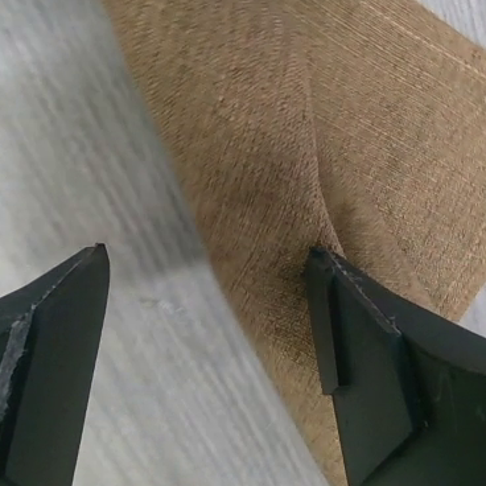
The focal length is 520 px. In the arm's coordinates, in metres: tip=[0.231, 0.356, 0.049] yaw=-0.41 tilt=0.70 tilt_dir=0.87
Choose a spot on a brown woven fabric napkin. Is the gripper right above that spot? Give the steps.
Brown woven fabric napkin: at (326, 116)
Spot straight below the gripper: (188, 235)
Error right in the picture ≈ 0.049 m
Error up in the picture ≈ 0.041 m
Picture right, in the arm's axes = (cos(yaw), sin(yaw)) = (cos(-0.41), sin(-0.41)) = (0.917, -0.399)
Picture up, in the arm's axes = (-sin(yaw), cos(yaw)) = (0.399, 0.917)
Move = error right × picture right + error up × picture up = 0.049 × (0.917, -0.399) + 0.041 × (0.399, 0.917) = (0.061, 0.018) m
New position = tip + move = (0.231, 0.356) + (0.061, 0.018) = (0.292, 0.374) m
Length of the move = √(0.061² + 0.018²) = 0.064 m
Lined up (within 0.02 m)? 0.064 ≥ 0.02, so no
